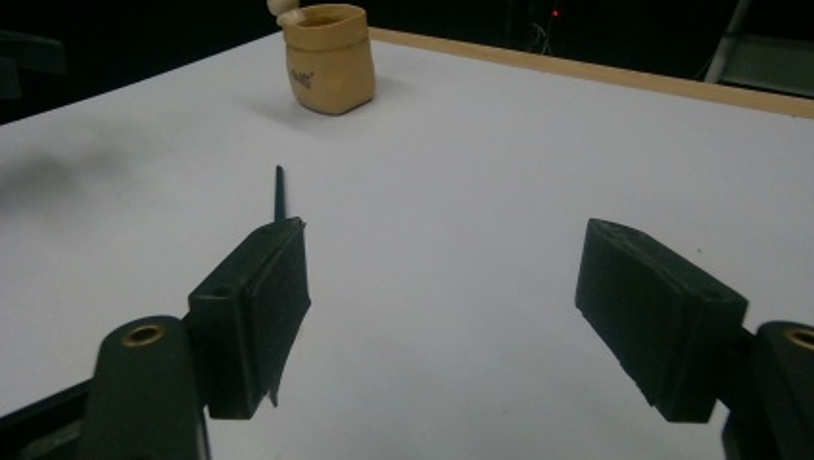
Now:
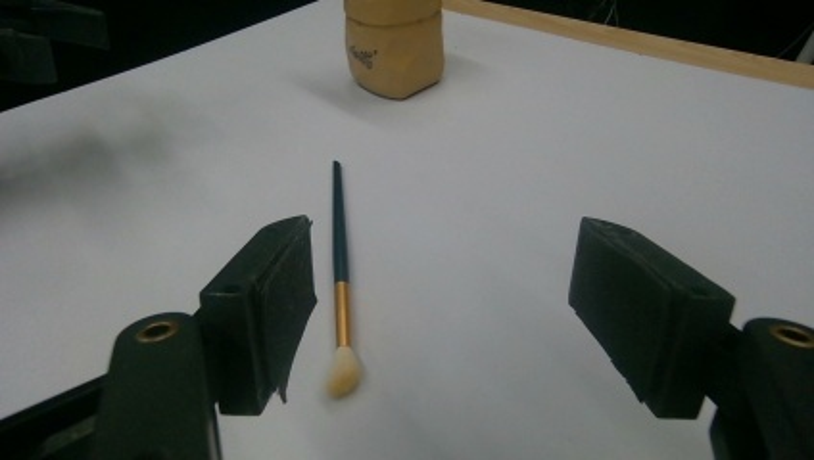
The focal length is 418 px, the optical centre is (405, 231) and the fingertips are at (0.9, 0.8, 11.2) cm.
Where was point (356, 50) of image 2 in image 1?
[296, 73]
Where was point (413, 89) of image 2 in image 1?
[349, 105]
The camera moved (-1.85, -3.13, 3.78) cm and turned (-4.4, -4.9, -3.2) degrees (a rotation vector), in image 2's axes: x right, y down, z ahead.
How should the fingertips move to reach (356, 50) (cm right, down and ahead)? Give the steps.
In image 1: (296, 73)
Lens distortion: small
Corrected for the turn = (296, 73) rotated by (4.4, 4.9, 3.2) degrees = (340, 33)
Shift in y = 33 - 50 = -17 px
Pixels from centre = 33 - 231 = -198 px
Depth = (focal length * move down - pixels from centre * move ahead) / shift = (418 * (-3.13) - (-198) * 3.78) / (-17) = (-1308.34 - (-748.44)) / (-17) = -559.9 / (-17) = 32.9 cm
Right of the camera = (x - centre x) * depth / focal length = (356 - 405) * 32.9 / 418 = -3.9 cm
Down from the camera = (y - centre y) * depth / focal length = (50 - 231) * 32.9 / 418 = -14.2 cm
Offset = (right, down, depth) - fingertips = (-3.9, -14.2, 32.9) - (0.9, 0.8, 11.2) = (-4.8, -15.0, 21.7) cm
Between the fingers? no
